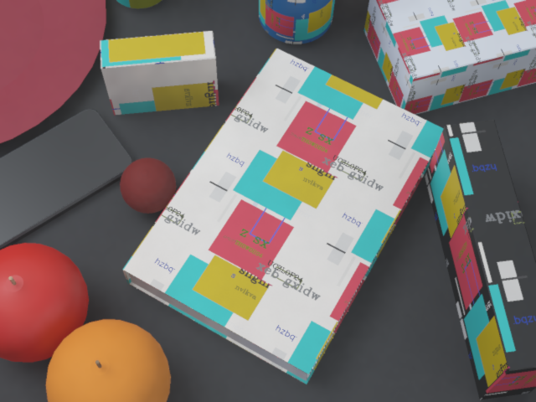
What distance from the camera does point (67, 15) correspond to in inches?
29.64

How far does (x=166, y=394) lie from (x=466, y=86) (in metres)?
0.34

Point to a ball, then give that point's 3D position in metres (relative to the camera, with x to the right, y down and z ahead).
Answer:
[147, 185], at (-0.090, -0.012, 0.649)

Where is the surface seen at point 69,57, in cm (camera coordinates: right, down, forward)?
(-16.6, -12.1, 73.2)

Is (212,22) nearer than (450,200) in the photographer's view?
No

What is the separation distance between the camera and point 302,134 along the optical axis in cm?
68.3

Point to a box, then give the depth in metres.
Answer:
(160,72), 0.674 metres

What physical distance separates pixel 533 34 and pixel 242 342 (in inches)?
13.09

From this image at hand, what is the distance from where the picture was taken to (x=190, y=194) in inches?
25.94

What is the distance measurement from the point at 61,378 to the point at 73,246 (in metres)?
0.14

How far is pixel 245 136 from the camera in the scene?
0.68 meters

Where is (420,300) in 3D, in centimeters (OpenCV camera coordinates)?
(11.5, 7.5, 65.6)

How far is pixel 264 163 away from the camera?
2.202ft

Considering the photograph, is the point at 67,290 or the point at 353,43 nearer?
the point at 67,290

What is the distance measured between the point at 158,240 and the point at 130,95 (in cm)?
13.0

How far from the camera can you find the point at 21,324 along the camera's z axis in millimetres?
572

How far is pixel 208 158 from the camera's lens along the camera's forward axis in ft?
2.21

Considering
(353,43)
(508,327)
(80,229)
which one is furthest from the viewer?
(353,43)

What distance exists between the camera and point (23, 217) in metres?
0.67
